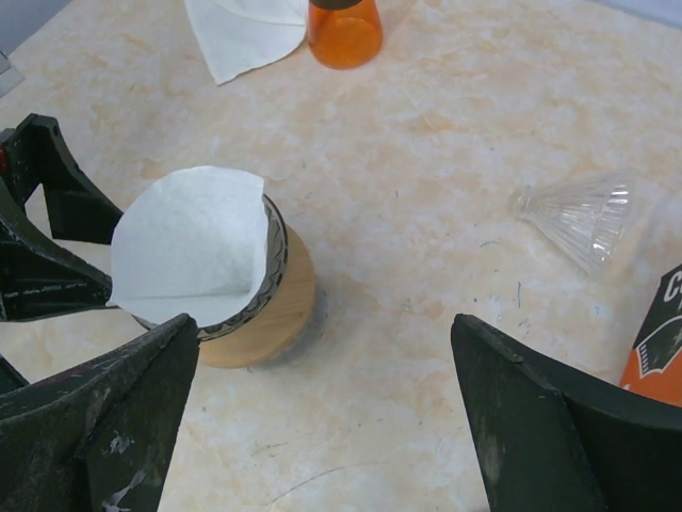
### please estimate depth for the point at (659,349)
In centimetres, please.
33.7cm from the camera.

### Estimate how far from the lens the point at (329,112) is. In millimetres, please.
524mm.

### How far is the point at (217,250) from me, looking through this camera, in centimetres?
31.0cm, roughly.

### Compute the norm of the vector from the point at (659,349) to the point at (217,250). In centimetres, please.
The distance is about 32.7cm.

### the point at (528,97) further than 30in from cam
no

